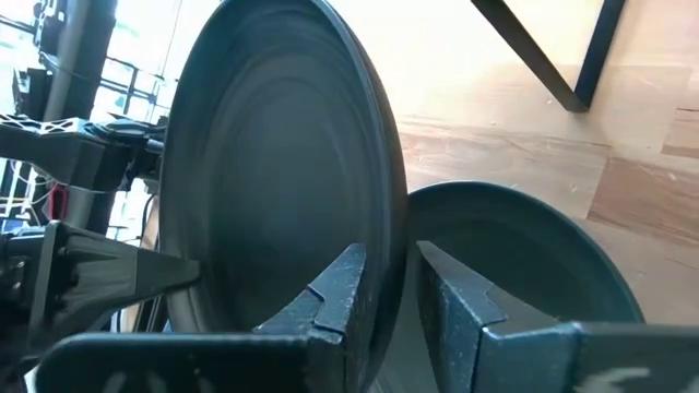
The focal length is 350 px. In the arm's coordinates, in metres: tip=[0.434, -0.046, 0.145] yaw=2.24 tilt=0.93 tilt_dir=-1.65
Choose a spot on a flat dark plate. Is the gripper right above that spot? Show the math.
Flat dark plate: at (513, 262)
Spot straight below the gripper: (390, 257)
Gap right in the picture: about -0.016 m, ignoring height (the point only appears right of the landing spot because of the viewpoint)
Gap up in the picture: about 0.002 m
Picture right, in the arm's axes = (cos(yaw), sin(yaw)) = (cos(2.24), sin(2.24)) = (-0.620, 0.784)
Picture up, in the arm's axes = (-sin(yaw), cos(yaw)) = (-0.784, -0.620)
Move = gap right * picture right + gap up * picture up = -0.016 * (-0.620, 0.784) + 0.002 * (-0.784, -0.620) = (0.008, -0.014) m
New position = tip + move = (0.434, -0.046) + (0.008, -0.014) = (0.442, -0.060) m
Length of the move = sqrt(0.008^2 + (-0.014)^2) = 0.016 m
Lined up (within 0.02 m)? 0.016 < 0.02, so yes
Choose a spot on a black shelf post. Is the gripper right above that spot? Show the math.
Black shelf post: at (595, 55)
Spot straight below the gripper: (390, 257)
Gap right in the picture: about 0.042 m
Gap up in the picture: about 0.125 m
Picture right, in the arm's axes = (cos(yaw), sin(yaw)) = (cos(2.24), sin(2.24)) = (-0.620, 0.784)
Picture up, in the arm's axes = (-sin(yaw), cos(yaw)) = (-0.784, -0.620)
Move = gap right * picture right + gap up * picture up = 0.042 * (-0.620, 0.784) + 0.125 * (-0.784, -0.620) = (-0.124, -0.045) m
New position = tip + move = (0.434, -0.046) + (-0.124, -0.045) = (0.310, -0.091) m
Length of the move = sqrt((-0.124)^2 + (-0.045)^2) = 0.132 m
Lined up (within 0.02 m)? 0.132 >= 0.02, so no
